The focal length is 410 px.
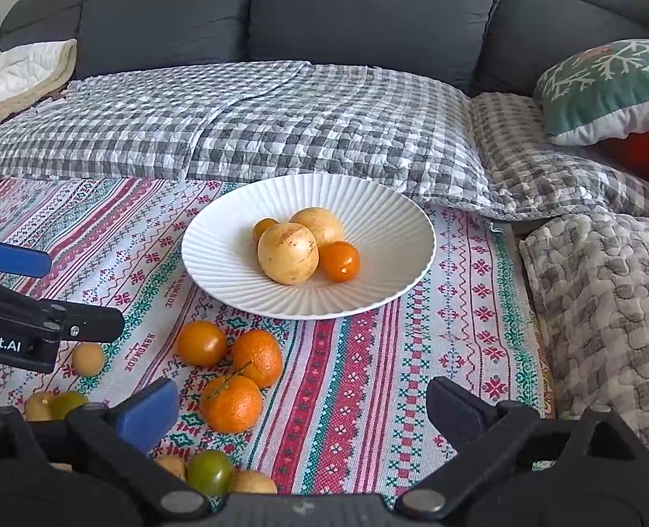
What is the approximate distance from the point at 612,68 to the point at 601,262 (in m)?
0.292

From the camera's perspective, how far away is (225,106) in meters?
0.538

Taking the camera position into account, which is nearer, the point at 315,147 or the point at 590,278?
the point at 590,278

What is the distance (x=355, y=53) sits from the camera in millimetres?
824

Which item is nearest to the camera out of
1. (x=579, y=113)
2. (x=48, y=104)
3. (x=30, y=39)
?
(x=579, y=113)

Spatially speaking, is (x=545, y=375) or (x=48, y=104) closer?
(x=545, y=375)

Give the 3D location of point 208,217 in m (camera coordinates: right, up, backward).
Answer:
(-0.108, 0.044, -0.371)

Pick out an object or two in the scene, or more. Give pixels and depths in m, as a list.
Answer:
- checked quilt (278,127): 0.498 m
- green tomato (209,472): 0.196 m
- orange tomato (340,254): 0.330 m
- white ribbed plate (388,243): 0.358 m

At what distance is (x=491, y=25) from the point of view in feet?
2.407

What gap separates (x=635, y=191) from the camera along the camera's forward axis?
0.370 m

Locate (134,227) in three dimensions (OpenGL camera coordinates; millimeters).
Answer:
(-207, 41, -413)

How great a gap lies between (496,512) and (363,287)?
266 mm

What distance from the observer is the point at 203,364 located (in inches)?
10.73

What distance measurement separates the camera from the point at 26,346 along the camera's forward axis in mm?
129

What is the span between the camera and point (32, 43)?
100.2 cm

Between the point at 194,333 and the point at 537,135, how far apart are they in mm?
546

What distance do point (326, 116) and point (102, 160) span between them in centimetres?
32.0

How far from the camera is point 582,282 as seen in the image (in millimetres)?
291
